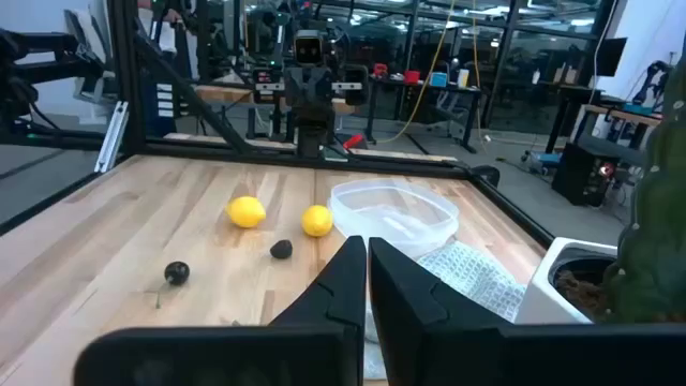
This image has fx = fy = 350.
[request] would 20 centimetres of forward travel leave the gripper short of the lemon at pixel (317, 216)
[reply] yes
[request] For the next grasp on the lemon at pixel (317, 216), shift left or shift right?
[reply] left
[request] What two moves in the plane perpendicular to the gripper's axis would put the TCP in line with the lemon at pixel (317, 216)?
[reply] 4.2 centimetres left, 14.0 centimetres down
